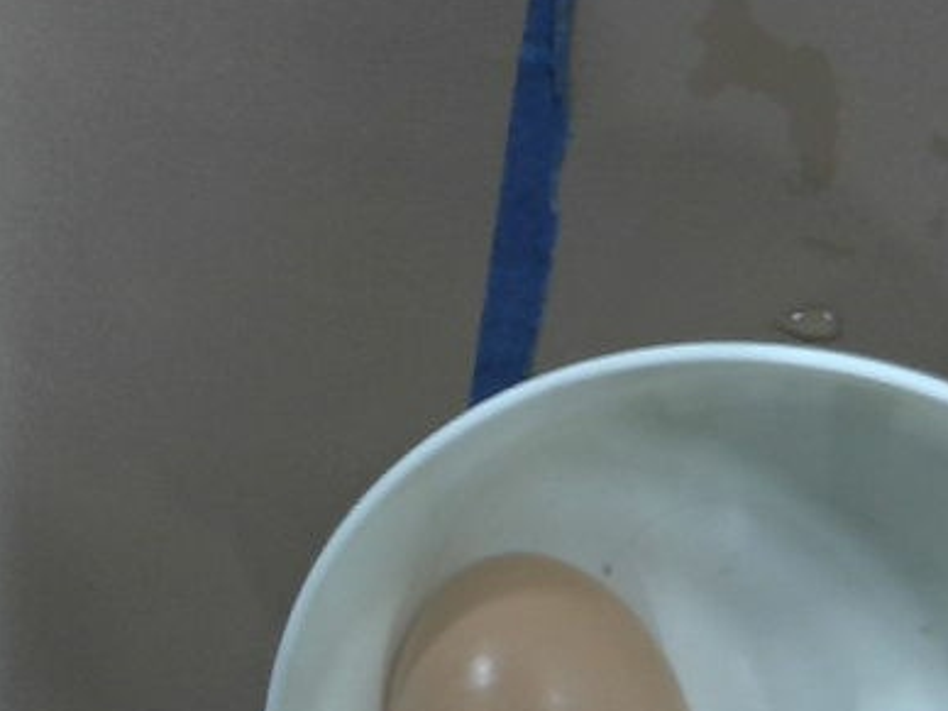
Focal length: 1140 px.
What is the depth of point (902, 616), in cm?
16.1
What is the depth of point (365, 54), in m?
0.18
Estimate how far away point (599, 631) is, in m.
0.16
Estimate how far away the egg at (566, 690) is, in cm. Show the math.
Physical span: about 4.3 cm
Edge pixels: (387, 690), (680, 690)
Apparent span = 680 - 387 = 293 px
Distance = focal length * physical span / apparent span = 1140 * 4.3 / 293 = 16.7 cm
